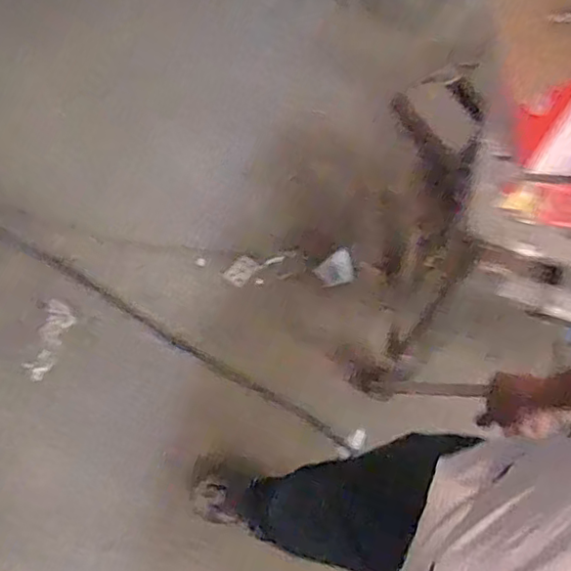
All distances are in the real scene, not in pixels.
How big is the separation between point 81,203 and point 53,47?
1.472ft

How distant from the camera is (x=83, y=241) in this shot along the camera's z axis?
1.631 m

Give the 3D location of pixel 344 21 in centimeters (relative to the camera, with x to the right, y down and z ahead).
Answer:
(17.4, -78.3, 177.1)

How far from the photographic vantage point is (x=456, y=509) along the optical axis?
58.7 centimetres

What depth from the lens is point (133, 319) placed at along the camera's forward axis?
1.565 m

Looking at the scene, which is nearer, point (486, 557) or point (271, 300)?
point (486, 557)

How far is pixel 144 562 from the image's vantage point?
1315 mm

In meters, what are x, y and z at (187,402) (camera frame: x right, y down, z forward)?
(-0.247, 0.292, 1.490)

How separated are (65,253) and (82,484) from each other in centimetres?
62.1

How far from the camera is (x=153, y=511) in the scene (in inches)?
53.64

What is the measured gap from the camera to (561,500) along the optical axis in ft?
1.206

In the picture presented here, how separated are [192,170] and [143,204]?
0.626ft

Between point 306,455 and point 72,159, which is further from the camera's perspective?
point 72,159

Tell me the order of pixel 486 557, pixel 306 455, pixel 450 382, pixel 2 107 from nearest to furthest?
pixel 486 557
pixel 450 382
pixel 306 455
pixel 2 107

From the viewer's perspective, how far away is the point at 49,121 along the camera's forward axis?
1688 millimetres

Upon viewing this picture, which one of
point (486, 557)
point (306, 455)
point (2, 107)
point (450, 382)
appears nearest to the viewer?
point (486, 557)

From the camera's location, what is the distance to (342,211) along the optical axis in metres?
1.629

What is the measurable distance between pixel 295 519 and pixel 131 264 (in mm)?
887

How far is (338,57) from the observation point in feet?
6.022

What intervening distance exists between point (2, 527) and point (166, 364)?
1.715 feet

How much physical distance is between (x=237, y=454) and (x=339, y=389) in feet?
0.979

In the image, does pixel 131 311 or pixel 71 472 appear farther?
pixel 131 311

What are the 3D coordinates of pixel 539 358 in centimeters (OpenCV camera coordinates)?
(64.3, 18.4, 158.0)
